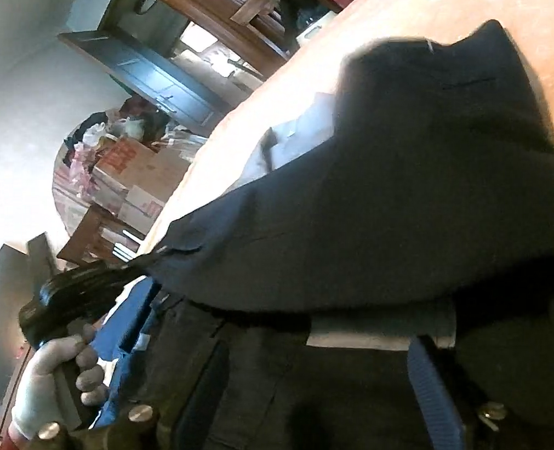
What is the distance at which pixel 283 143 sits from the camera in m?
0.412

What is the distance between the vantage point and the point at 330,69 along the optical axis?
1.690ft

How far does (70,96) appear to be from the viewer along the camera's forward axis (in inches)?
85.74

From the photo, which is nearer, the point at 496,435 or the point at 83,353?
the point at 496,435

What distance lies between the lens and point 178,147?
2234 millimetres

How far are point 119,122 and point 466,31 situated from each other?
91.68 inches

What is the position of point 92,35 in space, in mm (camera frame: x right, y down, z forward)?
(-1590, -1633, 2224)

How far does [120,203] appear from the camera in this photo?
1880mm

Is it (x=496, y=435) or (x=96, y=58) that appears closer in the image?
(x=496, y=435)

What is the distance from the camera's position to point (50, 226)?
1.807 metres

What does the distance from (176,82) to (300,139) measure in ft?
8.921

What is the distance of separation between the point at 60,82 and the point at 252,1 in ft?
5.468

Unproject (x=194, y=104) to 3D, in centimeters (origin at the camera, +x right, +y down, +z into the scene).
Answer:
(-69.6, -99.8, 262.4)

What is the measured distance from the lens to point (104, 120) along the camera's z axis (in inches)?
80.38

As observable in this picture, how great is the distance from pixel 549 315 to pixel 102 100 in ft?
9.556

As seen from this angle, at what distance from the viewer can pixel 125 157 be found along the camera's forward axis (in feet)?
6.352

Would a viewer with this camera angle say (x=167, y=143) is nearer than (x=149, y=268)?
No
